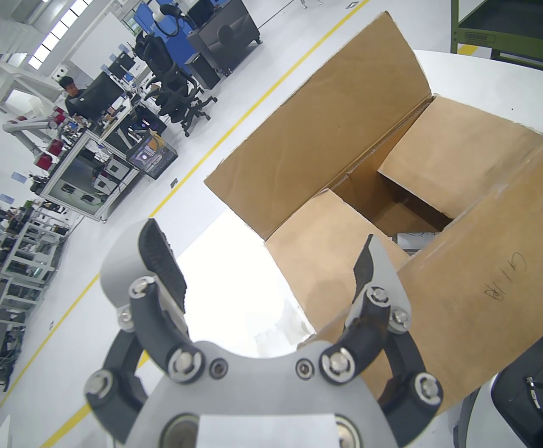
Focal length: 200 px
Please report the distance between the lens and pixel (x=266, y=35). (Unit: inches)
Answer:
123.9 inches.
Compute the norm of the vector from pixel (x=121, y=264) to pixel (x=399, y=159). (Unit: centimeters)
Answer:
33.1 centimeters.
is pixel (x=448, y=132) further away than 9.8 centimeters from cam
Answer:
Yes.
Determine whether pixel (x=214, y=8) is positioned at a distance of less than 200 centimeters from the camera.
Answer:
No.
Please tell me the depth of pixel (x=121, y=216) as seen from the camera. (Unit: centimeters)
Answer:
286.6 centimeters.
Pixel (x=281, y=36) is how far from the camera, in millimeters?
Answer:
2773 millimeters.
